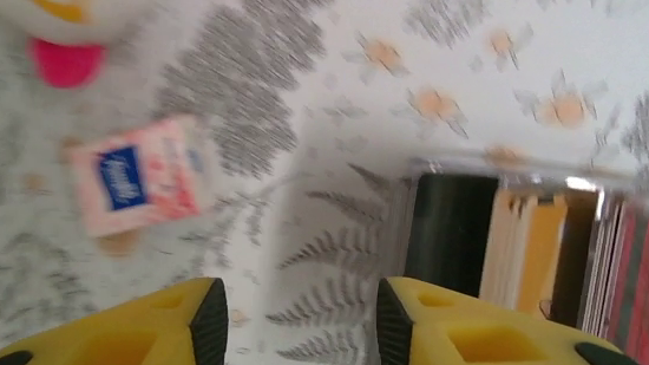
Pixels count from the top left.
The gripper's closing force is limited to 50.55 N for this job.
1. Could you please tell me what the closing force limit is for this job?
50.55 N
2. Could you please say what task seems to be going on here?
The gripper seems to be sorting small packets, perhaps to pick up the loose one and put it in the container.
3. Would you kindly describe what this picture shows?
A yellow gripper with black fingertips is above a cloth with a floral and leaf pattern, with a pink and white packet on the left, a clear-edged container holding flat items on the right, and a partly visible white, yellow and pink object at the top left.
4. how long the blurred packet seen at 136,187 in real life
I'd say 3.1 in.
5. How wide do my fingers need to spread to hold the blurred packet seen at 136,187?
Around 2.0 in, I'd say.
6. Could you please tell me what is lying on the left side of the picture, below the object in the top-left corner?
It is a small pink and white packet with a blue label.
